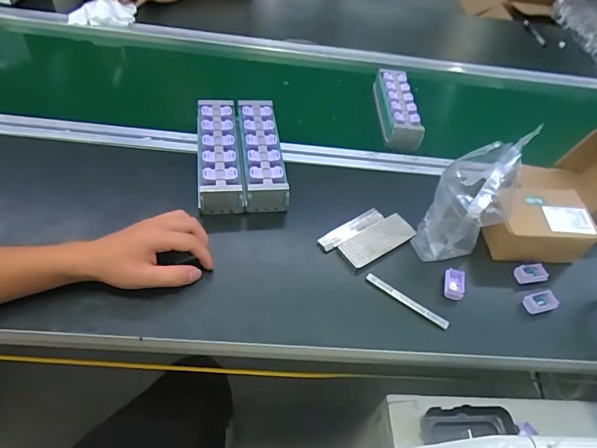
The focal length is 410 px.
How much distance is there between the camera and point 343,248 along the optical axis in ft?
1.707

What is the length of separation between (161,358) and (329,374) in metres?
0.208

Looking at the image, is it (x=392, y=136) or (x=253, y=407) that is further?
(x=253, y=407)

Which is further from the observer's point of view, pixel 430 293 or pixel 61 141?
pixel 61 141

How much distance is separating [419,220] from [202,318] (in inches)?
12.47

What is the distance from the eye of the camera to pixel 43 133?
0.599m

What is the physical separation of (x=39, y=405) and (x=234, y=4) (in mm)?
1136

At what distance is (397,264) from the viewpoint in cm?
52.6

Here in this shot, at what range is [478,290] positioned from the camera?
0.522 meters

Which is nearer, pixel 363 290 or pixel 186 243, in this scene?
pixel 186 243

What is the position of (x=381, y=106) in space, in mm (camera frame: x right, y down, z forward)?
(155, -219, 762)

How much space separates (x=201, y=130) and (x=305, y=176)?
0.534 ft

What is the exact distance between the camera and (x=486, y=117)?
3.321ft

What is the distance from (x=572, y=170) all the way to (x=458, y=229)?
0.348m

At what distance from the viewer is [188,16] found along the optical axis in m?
0.929

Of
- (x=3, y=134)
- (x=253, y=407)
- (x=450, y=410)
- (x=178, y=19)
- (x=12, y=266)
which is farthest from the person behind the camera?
(x=253, y=407)

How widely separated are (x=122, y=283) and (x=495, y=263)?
0.466 meters

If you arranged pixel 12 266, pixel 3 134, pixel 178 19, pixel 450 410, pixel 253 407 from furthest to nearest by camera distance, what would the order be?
pixel 253 407
pixel 178 19
pixel 3 134
pixel 450 410
pixel 12 266

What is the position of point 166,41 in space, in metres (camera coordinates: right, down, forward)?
(-0.268, -0.369, 0.831)

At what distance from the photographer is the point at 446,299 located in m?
0.506

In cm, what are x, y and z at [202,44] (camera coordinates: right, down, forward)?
(-19.2, -35.9, 82.0)

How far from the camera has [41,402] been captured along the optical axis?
1.067 metres

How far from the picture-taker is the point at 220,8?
37.79 inches
